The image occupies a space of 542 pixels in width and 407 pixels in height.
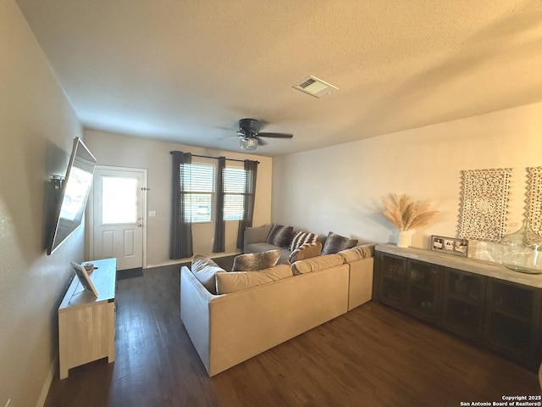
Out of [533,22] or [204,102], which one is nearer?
[533,22]

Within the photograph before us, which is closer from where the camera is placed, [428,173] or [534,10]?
[534,10]

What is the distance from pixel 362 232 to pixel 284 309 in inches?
87.8

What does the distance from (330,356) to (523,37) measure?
9.15 feet

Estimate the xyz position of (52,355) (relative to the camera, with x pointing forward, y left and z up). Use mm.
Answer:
(1785, 1856, -1289)

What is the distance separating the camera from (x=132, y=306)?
2.82 metres

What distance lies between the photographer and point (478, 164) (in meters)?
2.56

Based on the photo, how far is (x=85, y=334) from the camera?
1.84 m

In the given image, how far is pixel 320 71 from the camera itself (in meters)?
1.70

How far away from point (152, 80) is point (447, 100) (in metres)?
2.89

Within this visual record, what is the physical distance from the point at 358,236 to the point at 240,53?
3348mm

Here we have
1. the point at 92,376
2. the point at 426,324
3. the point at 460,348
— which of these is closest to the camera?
the point at 92,376

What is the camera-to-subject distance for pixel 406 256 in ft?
9.15

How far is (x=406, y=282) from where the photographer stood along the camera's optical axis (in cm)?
280

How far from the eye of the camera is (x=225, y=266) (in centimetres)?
439

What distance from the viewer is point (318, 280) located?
7.98 ft

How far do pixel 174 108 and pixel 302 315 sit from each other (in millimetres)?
2813

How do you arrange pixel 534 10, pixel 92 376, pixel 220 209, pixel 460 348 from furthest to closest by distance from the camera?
pixel 220 209 → pixel 460 348 → pixel 92 376 → pixel 534 10

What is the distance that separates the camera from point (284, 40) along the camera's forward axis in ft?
4.49

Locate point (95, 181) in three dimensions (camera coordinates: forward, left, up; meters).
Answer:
(3.74, 3.12, 0.40)

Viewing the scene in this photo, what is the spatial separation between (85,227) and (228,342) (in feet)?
11.4

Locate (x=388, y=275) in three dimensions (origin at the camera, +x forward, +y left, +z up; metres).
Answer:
(3.02, -1.68, -1.03)

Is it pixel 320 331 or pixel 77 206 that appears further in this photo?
pixel 320 331
